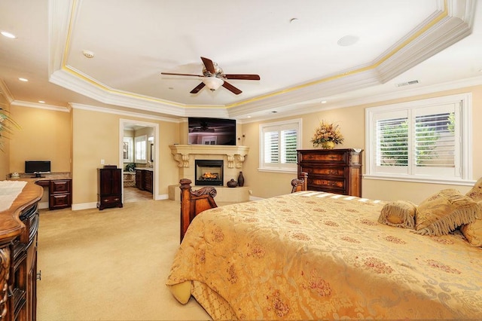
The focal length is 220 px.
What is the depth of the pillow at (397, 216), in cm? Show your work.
Opposite edges: (379, 214), (415, 214)
Actual size ≈ 26.3 cm
Apparent size = 415 − 379 = 36 px
Distance from the camera = focal length × actual size / apparent size = 220 × 26.3 / 36 = 160.7 cm
